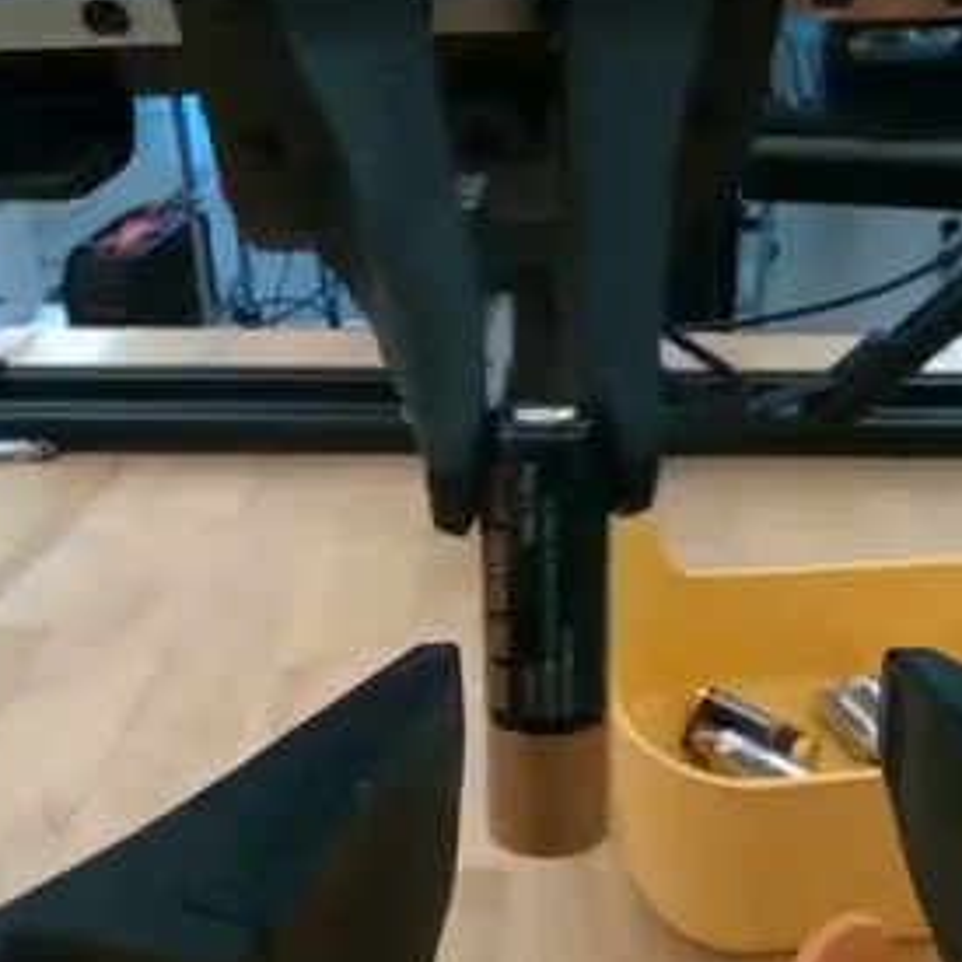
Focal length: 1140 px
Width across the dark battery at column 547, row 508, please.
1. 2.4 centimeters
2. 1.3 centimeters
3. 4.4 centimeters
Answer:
2
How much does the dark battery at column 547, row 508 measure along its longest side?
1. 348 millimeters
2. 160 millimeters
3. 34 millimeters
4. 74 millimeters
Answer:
3
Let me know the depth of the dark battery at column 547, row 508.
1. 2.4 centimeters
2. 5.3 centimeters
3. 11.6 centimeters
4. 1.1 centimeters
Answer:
3
